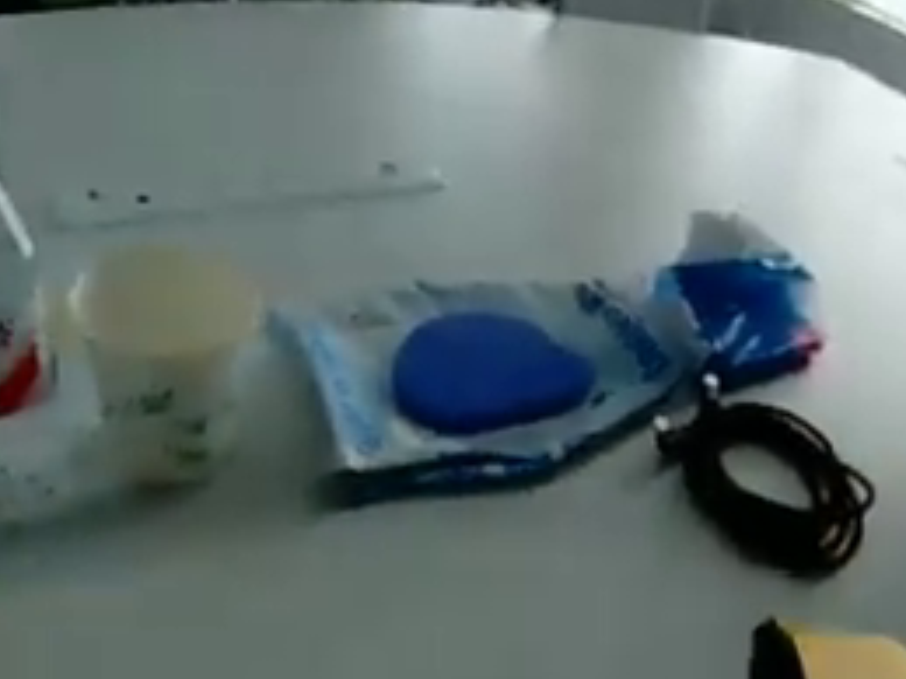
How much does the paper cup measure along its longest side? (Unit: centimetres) 10.1
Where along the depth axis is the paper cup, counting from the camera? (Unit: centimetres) 28.1
